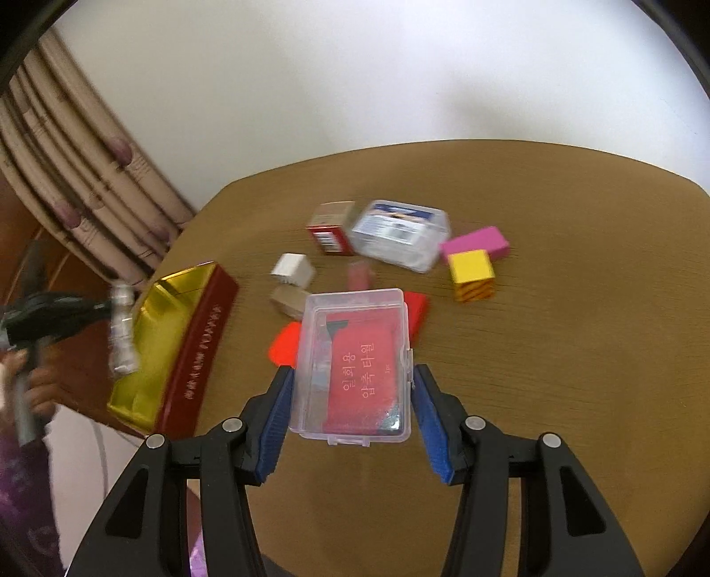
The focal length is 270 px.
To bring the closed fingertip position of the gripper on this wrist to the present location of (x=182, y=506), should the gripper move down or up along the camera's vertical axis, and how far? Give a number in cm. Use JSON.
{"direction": "down", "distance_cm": 2.4}

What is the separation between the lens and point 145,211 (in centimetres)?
74.5

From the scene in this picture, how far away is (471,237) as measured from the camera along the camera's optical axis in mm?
233

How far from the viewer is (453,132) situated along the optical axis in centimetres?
37.5

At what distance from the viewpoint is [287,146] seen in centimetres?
52.9

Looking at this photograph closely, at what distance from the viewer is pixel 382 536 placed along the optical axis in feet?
0.469

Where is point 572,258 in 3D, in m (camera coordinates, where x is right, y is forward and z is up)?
(0.202, 0.194, 0.039)

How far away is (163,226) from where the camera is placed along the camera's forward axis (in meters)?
0.815

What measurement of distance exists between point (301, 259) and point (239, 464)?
24.4 cm

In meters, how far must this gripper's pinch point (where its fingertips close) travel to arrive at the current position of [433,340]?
0.104

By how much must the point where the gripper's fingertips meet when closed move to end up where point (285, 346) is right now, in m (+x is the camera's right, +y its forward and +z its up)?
(-0.065, 0.116, -0.005)

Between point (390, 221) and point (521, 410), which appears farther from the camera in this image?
point (390, 221)

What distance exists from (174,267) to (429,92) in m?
0.609

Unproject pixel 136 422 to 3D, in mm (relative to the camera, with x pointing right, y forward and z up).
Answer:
(-315, 272, -175)

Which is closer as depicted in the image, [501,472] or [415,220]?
[501,472]

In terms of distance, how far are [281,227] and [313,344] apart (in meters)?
0.323

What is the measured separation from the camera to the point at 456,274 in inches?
7.96

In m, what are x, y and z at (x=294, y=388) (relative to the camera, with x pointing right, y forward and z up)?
(-0.025, 0.110, -0.037)

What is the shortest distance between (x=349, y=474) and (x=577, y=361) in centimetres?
19.4

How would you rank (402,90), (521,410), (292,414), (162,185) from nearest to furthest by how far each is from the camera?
1. (292,414)
2. (521,410)
3. (402,90)
4. (162,185)

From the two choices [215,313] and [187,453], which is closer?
[187,453]

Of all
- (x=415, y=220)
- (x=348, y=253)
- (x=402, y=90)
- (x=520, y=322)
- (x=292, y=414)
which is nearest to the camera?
(x=292, y=414)

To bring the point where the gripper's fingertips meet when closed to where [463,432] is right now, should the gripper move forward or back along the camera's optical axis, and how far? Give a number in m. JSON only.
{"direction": "back", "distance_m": 0.058}

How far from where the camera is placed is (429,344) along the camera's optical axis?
0.696 ft

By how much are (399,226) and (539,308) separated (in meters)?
0.146

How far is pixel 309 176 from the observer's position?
0.467m

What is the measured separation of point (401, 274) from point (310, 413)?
0.600 ft
